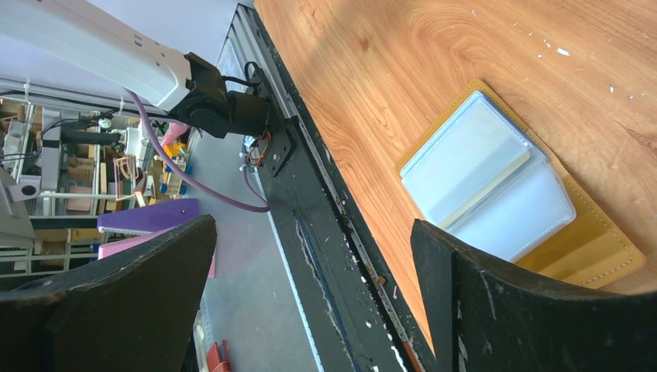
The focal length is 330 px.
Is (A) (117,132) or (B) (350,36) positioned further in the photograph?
(A) (117,132)

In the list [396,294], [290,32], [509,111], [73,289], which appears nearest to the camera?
[73,289]

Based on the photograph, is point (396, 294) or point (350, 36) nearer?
point (396, 294)

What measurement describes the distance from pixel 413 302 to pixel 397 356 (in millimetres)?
55

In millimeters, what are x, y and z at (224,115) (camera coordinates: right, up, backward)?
(-138, 94, -453)

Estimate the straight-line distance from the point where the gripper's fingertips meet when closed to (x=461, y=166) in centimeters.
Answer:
14.8

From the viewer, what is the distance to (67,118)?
0.706m

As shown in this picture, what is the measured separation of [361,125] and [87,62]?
0.960ft

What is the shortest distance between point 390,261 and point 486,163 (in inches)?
5.11

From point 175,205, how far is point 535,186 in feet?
2.456

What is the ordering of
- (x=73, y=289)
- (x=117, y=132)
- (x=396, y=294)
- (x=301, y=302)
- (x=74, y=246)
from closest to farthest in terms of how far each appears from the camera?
(x=73, y=289) → (x=396, y=294) → (x=301, y=302) → (x=117, y=132) → (x=74, y=246)

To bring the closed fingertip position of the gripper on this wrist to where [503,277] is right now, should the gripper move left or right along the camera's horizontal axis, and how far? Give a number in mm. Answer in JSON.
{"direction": "right", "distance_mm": 48}

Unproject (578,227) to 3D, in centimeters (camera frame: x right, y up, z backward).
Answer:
(14.2, -2.4, -18.4)

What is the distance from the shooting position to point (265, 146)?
514 mm

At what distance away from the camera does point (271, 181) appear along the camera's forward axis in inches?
19.85

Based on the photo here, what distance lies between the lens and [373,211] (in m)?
0.336

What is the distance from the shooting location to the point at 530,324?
0.203ft

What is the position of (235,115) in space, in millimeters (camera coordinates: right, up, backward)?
(-127, 98, -473)

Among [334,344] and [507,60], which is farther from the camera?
[334,344]

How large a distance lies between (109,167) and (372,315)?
4874mm

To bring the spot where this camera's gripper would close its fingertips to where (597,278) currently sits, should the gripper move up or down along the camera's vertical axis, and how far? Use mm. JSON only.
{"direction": "down", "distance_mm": 32}

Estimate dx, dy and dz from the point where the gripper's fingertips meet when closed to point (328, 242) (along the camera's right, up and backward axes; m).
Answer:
(0.010, -0.051, -0.240)

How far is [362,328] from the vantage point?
0.337 m

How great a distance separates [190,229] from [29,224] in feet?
3.273

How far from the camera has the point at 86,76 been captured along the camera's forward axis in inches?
26.57

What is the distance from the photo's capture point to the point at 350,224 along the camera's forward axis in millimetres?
370

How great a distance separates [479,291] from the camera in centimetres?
8.2
